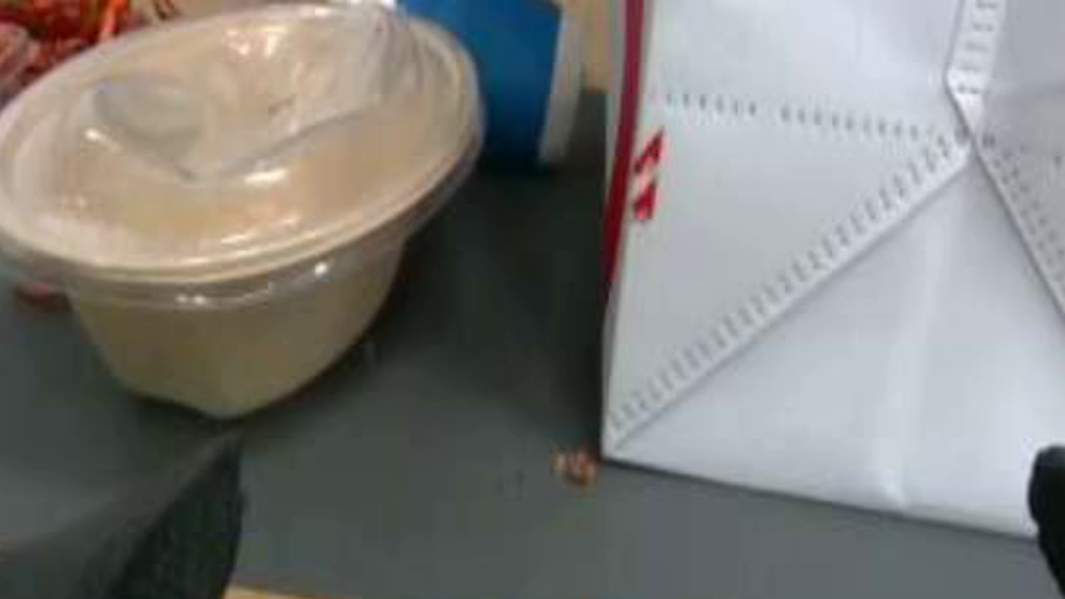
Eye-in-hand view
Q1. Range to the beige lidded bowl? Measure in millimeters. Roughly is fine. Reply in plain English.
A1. 297 mm, roughly.

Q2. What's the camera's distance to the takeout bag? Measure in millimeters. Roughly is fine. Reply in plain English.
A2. About 284 mm.

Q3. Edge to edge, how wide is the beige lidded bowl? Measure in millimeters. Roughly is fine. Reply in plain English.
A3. Around 169 mm across.

